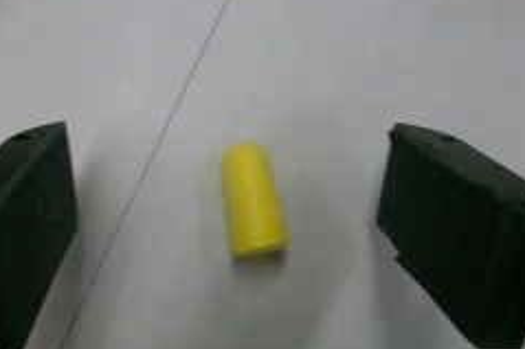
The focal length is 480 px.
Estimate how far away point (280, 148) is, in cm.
11.4
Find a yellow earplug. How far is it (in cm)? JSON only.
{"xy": [258, 231], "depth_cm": 9.8}
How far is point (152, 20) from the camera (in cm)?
12.0
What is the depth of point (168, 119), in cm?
11.4
